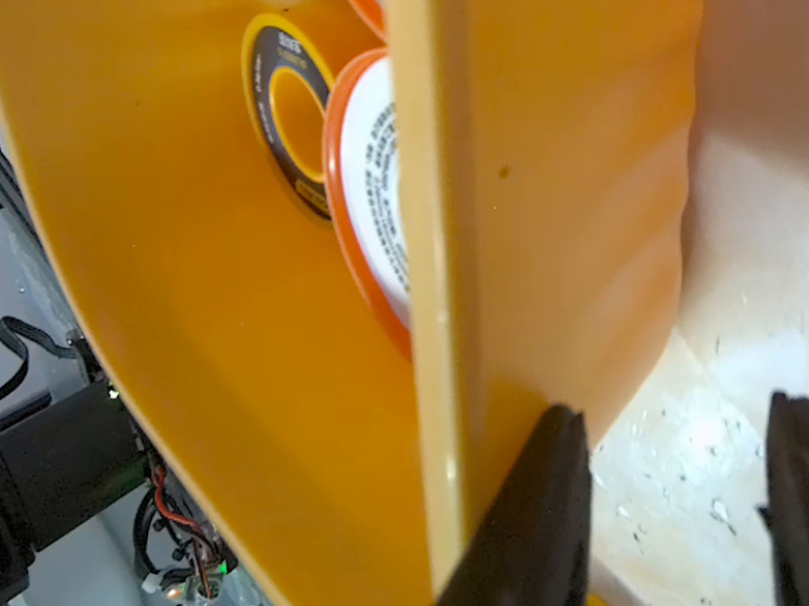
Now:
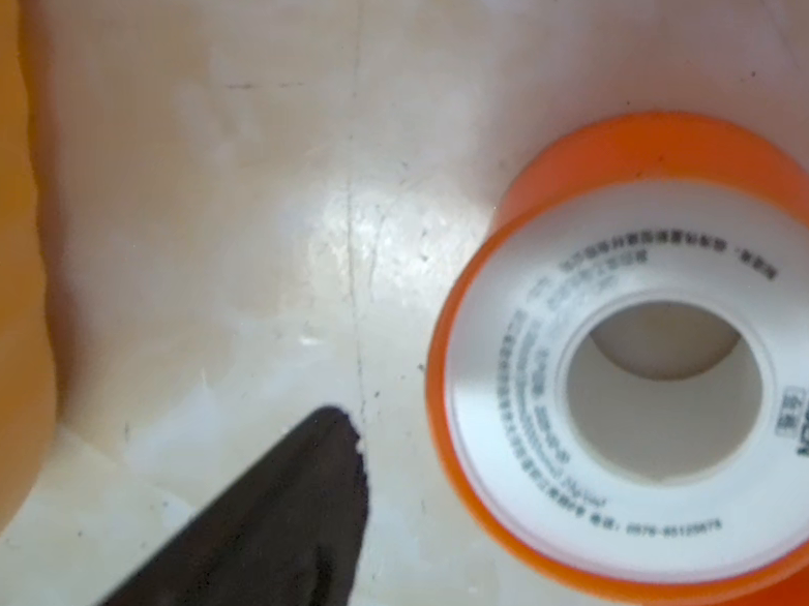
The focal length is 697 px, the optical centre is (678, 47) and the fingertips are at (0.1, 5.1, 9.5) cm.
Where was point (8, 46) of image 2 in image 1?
out of view
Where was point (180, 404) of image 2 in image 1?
[770, 340]
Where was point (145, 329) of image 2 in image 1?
[752, 253]
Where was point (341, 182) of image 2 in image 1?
out of view
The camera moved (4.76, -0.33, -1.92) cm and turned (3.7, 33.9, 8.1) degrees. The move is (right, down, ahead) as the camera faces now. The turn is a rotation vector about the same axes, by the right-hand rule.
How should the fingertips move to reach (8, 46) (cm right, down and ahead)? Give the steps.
Same point in image 1: out of view, so can't triangulate
Depth ≈ 11.3 cm
Right of the camera = (x − centre x) × depth / focal length = (8 − 678) × 11.3 / 697 = -10.9 cm
Down from the camera = (y − centre y) × depth / focal length = (46 − 47) × 11.3 / 697 = 0.0 cm
Offset = (right, down, depth) − fingertips = (-10.9, 0.0, 11.3) − (0.1, 5.1, 9.5) = (-11.0, -5.1, 1.8) cm
Between the fingers? no
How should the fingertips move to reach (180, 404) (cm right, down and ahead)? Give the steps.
Same point in image 1: (770, 340)
Lens distortion: small
With the camera's turn undone = (770, 340) rotated by (-3.7, -33.9, -8.1) degrees = (382, 438)
Shift in x = 382 − 180 = 202 px
Pixels from centre = 382 − 678 = -296 px
Depth = (focal length × move right − pixels from centre × move ahead) / shift = (697 × 4.76 − (-296) × (-1.92)) / 202 = (3317.72 − 568.32) / 202 = 2749.4 / 202 = 13.6 cm
Right of the camera ≈ -9.7 cm
Down from the camera ≈ 6.5 cm
Offset = (right, down, depth) − fingertips = (-9.7, 6.5, 13.6) − (0.1, 5.1, 9.5) = (-9.8, 1.4, 4.1) cm
Between the fingers? no
